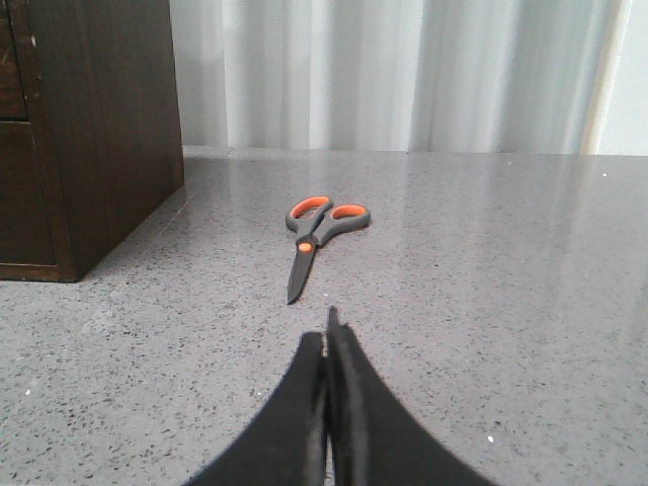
Depth reading at the surface at (31, 331) (cm)?
Answer: ~30.0cm
Which is the far one, the surface at (380, 124) or the scissors located at (316, 234)?
Answer: the surface at (380, 124)
what's the real distance the scissors located at (316, 234) to the surface at (556, 157)
(in cm)
Answer: ~48.9cm
